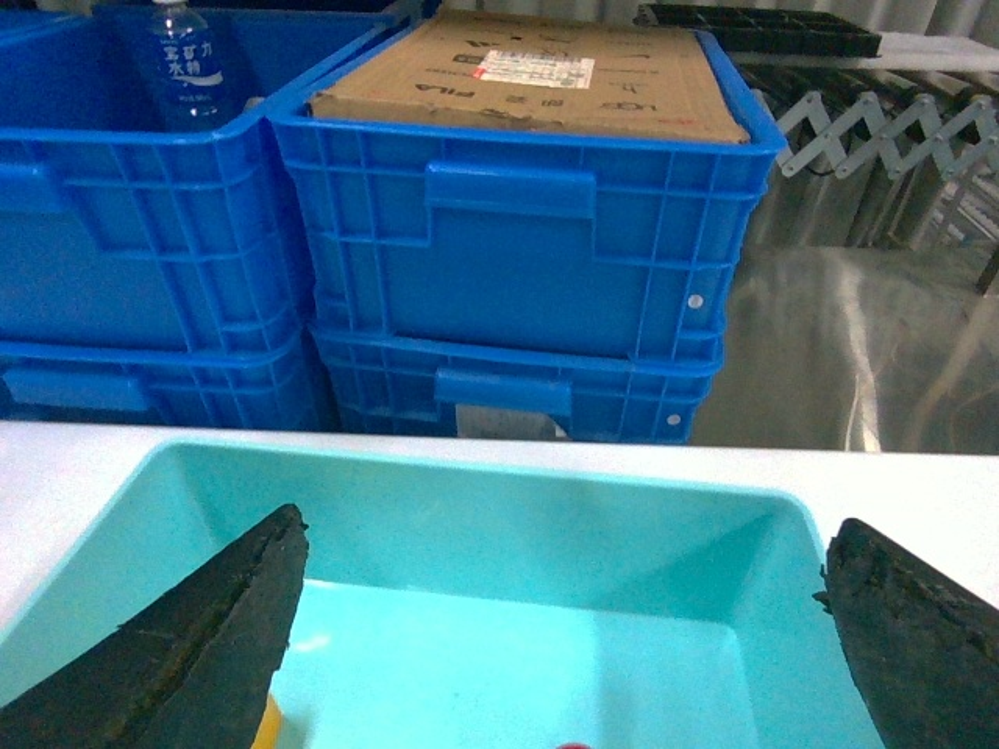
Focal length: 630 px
(1) Does the TCP fall short of the blue box at (590, 245) after 20in along its heading? (yes/no)
Solution: no
(2) The blue box at (590, 245) is to the right of the end effector, true? (yes/no)
Solution: yes
